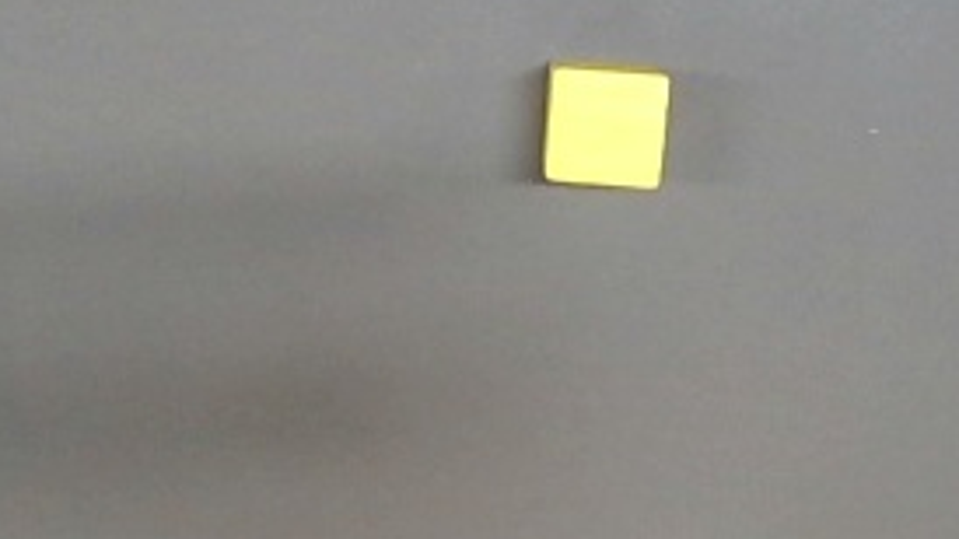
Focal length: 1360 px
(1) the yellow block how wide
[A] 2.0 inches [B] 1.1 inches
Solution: A
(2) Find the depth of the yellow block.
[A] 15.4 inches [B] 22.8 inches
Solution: B
